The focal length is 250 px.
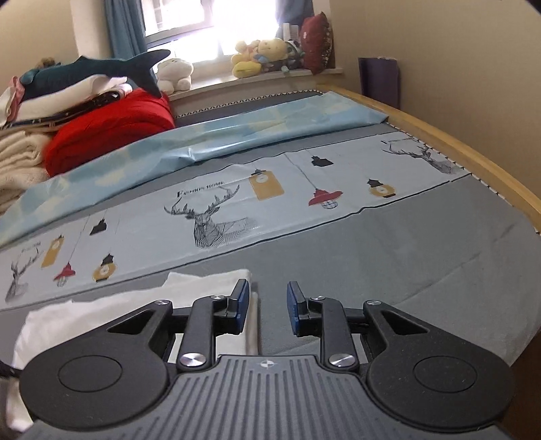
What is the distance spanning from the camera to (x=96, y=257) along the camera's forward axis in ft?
1.547

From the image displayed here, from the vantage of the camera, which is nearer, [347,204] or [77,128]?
[347,204]

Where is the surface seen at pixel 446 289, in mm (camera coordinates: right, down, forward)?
(264, 92, 302)

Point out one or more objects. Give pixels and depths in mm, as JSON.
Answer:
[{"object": "red cushion", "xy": [112, 127], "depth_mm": 742}, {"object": "printed deer-and-lantern cloth", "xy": [216, 210], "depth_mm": 538}]

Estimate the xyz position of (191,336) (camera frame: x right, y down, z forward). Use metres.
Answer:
(-0.023, 0.032, 0.068)

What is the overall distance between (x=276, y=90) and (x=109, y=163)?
0.993 m

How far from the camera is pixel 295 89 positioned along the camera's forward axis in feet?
4.366

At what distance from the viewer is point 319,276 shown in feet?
1.204

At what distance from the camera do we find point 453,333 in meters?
0.249

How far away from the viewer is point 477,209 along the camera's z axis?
41.4cm

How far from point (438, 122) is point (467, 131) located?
187mm

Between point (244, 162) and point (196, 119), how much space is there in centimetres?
65.6

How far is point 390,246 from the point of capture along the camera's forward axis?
1.270ft

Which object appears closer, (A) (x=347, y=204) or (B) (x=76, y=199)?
(A) (x=347, y=204)

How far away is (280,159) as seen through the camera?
67.9cm

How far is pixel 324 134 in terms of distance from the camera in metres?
0.786

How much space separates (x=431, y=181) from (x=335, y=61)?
116.0 cm

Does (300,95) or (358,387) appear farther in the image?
(300,95)
